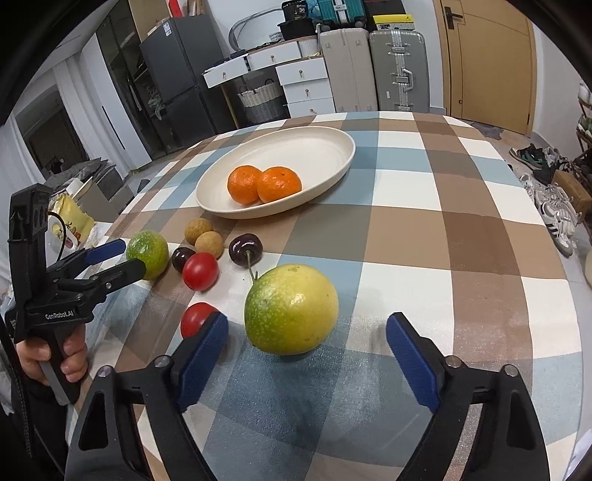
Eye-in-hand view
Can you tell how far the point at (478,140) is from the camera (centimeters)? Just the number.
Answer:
27.3
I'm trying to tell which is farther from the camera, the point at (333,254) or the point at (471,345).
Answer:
point at (333,254)
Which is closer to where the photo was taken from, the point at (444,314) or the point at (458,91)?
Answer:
point at (444,314)
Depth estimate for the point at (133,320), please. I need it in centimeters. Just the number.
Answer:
18.8
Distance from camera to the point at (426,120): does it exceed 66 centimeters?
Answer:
No.
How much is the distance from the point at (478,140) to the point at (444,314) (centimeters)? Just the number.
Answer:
34.7
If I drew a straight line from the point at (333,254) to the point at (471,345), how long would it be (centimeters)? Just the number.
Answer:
12.9
